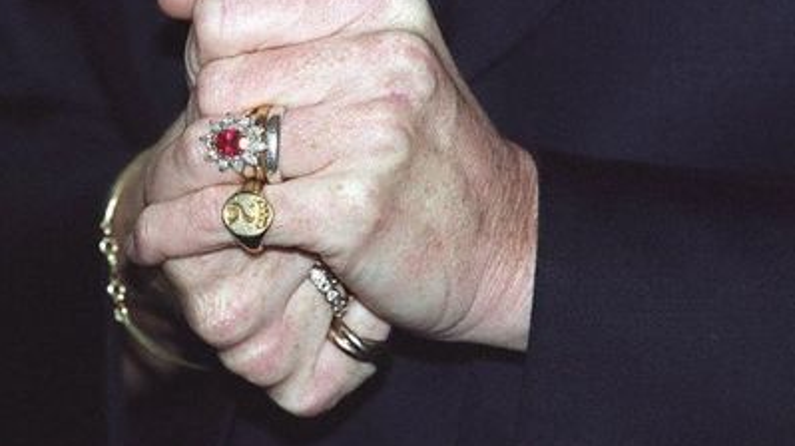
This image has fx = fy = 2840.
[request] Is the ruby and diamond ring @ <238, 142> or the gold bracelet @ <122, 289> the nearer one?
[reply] the ruby and diamond ring
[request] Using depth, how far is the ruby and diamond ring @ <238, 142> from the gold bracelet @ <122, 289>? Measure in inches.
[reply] 4.7 inches
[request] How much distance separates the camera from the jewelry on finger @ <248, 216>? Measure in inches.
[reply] 26.5 inches
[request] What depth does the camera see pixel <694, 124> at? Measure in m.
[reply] 0.734 meters
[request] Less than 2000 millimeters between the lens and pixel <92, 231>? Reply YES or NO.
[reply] YES
